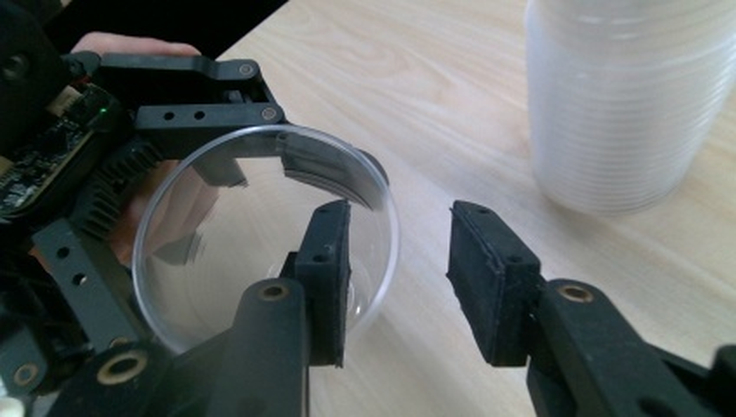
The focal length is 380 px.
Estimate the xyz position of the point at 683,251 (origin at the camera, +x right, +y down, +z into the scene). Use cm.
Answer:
(14.1, 1.9, 16.7)

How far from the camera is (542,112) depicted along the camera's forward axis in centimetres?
16.1

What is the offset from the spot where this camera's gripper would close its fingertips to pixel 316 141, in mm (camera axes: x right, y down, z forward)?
(-25, -27, 6)

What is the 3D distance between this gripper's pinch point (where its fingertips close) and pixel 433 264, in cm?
10.2

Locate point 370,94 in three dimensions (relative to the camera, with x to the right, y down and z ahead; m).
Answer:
(0.003, -0.091, 0.304)

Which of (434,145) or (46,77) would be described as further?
(434,145)

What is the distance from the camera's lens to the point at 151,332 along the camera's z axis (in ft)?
0.331

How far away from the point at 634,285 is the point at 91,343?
203 millimetres

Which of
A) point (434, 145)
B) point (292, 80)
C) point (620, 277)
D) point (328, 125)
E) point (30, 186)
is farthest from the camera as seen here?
point (292, 80)

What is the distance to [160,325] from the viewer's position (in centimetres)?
10.2

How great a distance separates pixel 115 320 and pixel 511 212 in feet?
0.600

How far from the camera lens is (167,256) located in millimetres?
122

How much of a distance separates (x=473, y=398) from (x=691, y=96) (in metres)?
0.144

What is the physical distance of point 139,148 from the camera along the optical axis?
0.411 feet

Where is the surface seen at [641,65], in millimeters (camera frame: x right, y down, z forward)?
(85, -44, 116)

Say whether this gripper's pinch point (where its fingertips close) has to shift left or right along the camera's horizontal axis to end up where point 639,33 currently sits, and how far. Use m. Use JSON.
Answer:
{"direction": "right", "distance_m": 0.071}

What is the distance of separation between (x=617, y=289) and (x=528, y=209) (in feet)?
0.184

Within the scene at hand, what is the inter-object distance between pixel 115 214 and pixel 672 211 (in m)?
0.234

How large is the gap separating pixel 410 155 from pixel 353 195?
0.424 feet

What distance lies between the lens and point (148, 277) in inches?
4.30

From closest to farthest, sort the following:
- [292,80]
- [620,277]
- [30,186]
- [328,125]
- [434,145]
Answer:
[30,186] → [620,277] → [434,145] → [328,125] → [292,80]

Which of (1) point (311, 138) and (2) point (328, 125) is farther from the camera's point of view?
(2) point (328, 125)

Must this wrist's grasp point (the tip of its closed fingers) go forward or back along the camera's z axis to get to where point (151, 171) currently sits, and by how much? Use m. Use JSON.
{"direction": "forward", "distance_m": 0.026}

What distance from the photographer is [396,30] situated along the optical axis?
1.105ft

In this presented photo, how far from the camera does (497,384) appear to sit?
0.548 feet

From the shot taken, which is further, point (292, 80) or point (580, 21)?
point (292, 80)

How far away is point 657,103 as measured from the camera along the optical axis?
127 mm
